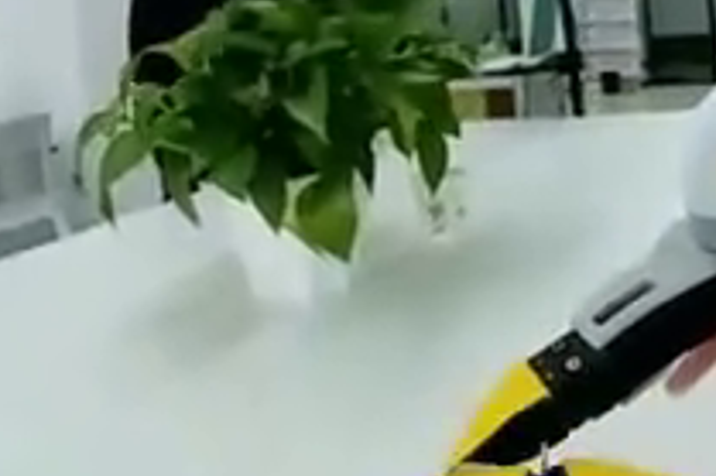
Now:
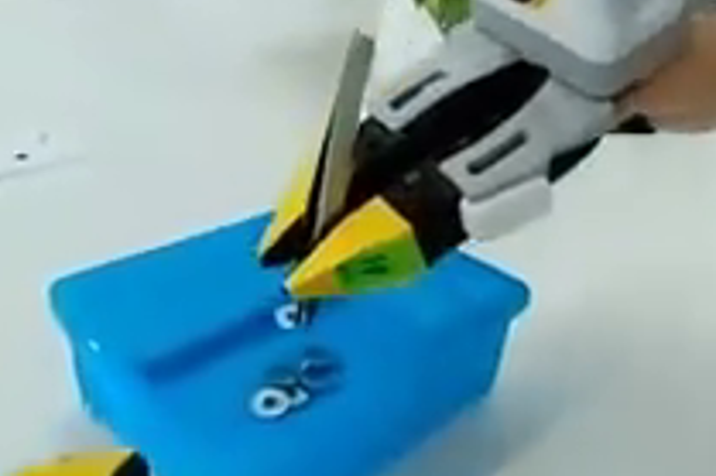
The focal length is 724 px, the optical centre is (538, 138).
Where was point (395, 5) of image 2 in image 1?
[248, 238]
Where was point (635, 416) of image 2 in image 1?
out of view
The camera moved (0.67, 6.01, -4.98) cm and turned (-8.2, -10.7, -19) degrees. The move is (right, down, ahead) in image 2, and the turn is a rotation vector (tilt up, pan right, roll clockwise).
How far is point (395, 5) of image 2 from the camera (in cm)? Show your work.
In image 1: (248, 238)
Lens distortion: too large to triangulate
Estimated depth ≈ 76.8 cm
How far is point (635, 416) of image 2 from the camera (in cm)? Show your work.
In image 1: out of view, so can't triangulate
Estimated depth ≈ 31.5 cm
